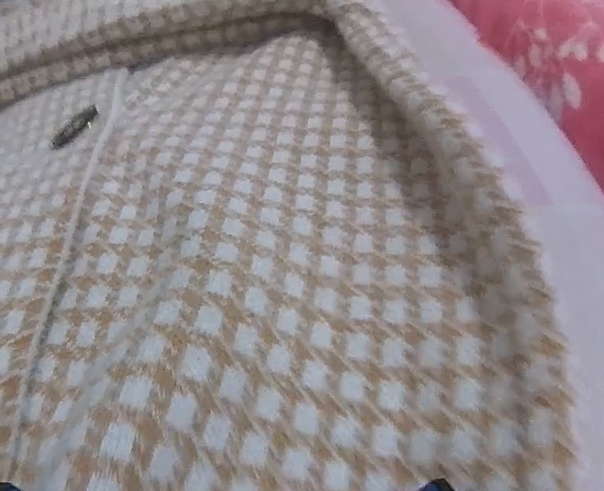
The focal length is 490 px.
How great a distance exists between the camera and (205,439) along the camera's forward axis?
0.388 feet

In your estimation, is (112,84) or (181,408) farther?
(112,84)

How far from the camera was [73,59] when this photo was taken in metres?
0.277

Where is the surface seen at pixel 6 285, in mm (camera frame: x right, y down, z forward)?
(-103, 10, 149)

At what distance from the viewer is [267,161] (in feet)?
0.656

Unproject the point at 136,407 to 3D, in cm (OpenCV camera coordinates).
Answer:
(-4.4, 4.3, 11.9)

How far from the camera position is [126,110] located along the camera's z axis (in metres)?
0.235

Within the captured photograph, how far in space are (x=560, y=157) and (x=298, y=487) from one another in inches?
7.16

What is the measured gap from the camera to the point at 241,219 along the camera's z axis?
17.4cm

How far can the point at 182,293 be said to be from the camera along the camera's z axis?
0.147m

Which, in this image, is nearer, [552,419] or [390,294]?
[552,419]

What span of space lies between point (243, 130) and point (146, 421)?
14.1 cm

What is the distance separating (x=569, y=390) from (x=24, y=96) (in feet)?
1.097

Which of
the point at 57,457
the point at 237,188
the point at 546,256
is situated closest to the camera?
the point at 57,457

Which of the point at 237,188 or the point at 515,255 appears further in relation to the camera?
the point at 237,188

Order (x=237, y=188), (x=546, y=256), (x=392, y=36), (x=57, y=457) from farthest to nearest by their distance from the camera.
(x=392, y=36)
(x=237, y=188)
(x=546, y=256)
(x=57, y=457)

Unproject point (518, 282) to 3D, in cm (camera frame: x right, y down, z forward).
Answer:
(6.4, 0.8, 13.5)

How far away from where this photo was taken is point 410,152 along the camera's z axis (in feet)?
0.661

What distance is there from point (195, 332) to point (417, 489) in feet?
0.255

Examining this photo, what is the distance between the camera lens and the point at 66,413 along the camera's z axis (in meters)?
0.118

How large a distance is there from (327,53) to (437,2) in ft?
0.350

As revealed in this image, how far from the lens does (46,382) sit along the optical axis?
12.3cm

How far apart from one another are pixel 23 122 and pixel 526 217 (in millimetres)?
263
